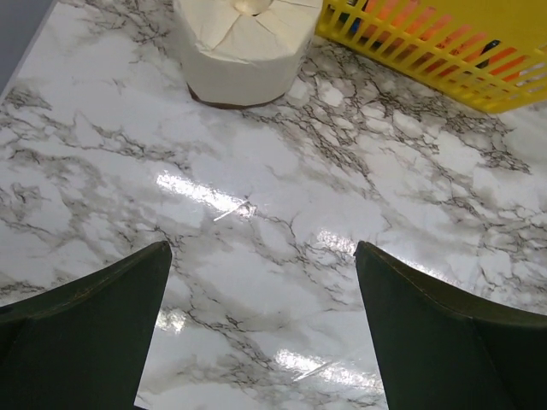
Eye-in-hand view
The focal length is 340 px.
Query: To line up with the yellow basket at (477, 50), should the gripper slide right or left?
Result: right
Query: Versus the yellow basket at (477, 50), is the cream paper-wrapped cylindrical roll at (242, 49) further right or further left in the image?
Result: left
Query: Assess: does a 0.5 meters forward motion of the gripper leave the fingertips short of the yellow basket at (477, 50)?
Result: nope
